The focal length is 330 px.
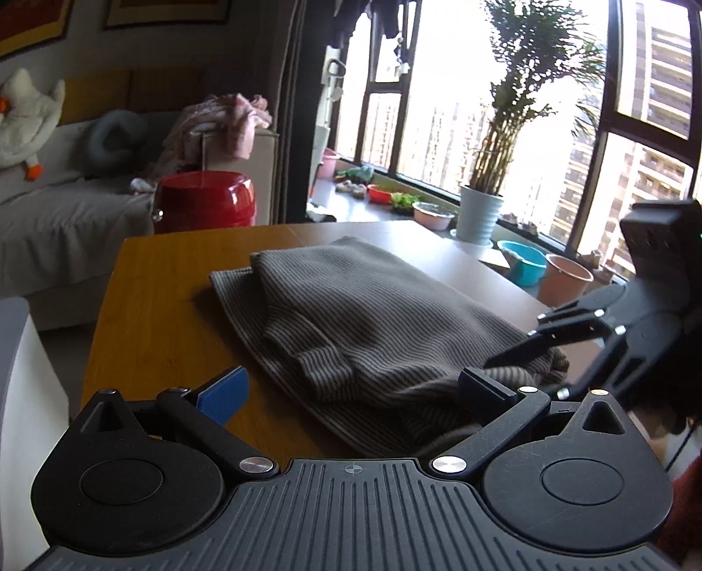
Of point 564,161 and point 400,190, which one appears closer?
point 564,161

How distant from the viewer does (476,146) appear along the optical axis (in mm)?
2374

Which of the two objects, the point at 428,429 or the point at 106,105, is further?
the point at 106,105

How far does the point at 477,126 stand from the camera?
7.547 feet

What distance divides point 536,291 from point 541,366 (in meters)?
1.714

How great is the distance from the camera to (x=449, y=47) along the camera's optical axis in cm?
223.3

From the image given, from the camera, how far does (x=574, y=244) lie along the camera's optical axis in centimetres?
178.3

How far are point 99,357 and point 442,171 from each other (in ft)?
9.715

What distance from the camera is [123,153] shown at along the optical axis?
1.055 meters

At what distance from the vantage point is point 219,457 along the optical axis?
6.3 centimetres

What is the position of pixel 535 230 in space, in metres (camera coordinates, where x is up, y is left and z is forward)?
(0.412, -1.271, 1.995)

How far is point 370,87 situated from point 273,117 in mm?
2742

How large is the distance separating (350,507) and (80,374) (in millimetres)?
1092

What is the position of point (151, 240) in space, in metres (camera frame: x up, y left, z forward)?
(0.072, 0.294, 0.416)

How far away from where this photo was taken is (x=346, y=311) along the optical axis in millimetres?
266

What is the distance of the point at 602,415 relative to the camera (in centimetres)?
7.1

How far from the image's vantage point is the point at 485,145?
1908 mm

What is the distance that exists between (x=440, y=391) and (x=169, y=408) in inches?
6.27

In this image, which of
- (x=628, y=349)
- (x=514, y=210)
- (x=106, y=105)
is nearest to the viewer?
(x=628, y=349)

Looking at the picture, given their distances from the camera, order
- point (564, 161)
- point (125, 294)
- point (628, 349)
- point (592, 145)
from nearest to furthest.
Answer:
point (628, 349), point (125, 294), point (592, 145), point (564, 161)

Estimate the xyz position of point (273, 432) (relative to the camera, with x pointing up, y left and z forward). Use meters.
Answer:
(-0.093, 0.051, 0.197)

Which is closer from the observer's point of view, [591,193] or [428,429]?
[428,429]

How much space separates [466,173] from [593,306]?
2.637 metres
